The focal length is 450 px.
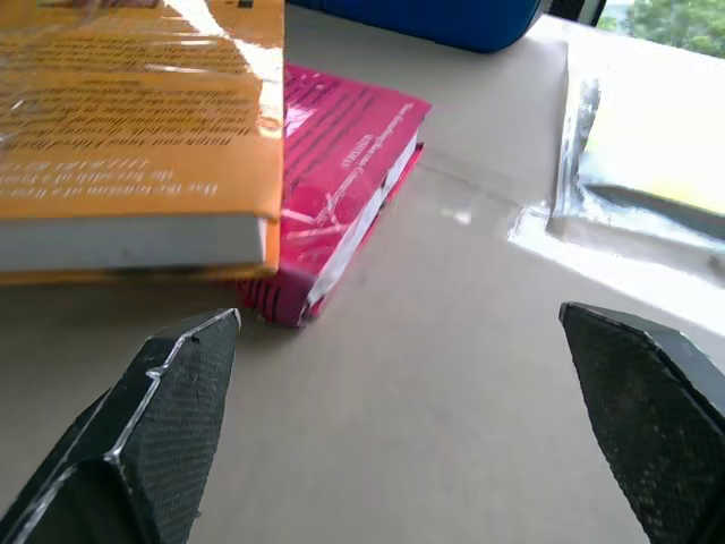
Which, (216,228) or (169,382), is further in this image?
(216,228)

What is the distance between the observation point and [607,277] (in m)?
0.195

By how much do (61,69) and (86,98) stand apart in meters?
0.024

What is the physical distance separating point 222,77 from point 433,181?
0.114 m

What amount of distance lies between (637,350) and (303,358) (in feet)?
0.343

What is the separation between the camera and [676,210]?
0.749ft

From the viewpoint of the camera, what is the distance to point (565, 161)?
25.5cm

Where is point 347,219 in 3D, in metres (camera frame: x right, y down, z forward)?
(-0.003, -0.019, 0.164)

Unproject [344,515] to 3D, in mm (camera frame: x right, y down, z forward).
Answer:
(-3, 66, 120)

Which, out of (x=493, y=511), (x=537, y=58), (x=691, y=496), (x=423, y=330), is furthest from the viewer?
(x=537, y=58)

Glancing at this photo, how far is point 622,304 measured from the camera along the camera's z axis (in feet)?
0.606

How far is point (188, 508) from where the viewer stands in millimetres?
72

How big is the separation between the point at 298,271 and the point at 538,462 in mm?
95

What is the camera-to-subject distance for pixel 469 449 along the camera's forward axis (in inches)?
5.38

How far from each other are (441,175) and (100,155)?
0.161m

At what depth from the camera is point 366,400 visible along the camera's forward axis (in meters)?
0.145

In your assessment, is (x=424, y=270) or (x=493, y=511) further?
(x=424, y=270)

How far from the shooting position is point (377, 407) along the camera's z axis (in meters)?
0.144

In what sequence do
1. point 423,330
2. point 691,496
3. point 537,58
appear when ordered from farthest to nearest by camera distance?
point 537,58 > point 423,330 > point 691,496

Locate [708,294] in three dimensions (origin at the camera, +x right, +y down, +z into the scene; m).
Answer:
(0.153, 0.010, 0.192)

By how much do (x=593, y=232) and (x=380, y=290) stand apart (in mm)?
114

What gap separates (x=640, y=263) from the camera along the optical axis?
0.663ft

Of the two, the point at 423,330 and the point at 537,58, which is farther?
the point at 537,58
